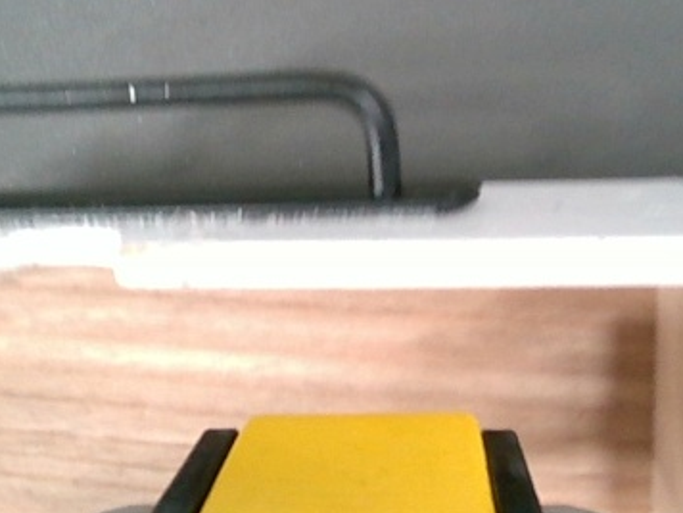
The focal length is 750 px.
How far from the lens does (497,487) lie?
0.447ft

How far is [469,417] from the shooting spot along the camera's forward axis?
14.2 centimetres

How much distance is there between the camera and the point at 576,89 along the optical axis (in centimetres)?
30.8

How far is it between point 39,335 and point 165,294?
0.04 metres

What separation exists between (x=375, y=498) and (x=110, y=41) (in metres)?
0.27

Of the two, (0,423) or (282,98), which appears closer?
(282,98)

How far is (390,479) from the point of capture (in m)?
0.12

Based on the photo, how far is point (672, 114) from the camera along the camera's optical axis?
1.003 feet

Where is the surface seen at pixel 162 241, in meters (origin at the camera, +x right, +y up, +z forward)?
(-0.039, 0.004, 0.164)

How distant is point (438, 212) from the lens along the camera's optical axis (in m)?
0.18

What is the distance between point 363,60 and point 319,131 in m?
0.04

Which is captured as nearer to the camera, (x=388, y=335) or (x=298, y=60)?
(x=388, y=335)

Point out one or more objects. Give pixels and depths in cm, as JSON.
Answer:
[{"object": "white panel", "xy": [350, 256], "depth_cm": 15.6}]

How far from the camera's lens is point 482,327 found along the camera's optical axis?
220 mm

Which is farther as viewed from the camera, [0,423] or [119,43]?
[119,43]

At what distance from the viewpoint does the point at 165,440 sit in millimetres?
242

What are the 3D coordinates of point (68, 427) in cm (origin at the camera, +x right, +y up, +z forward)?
(-8.7, -5.4, 24.5)

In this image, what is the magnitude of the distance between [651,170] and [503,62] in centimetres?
8.0
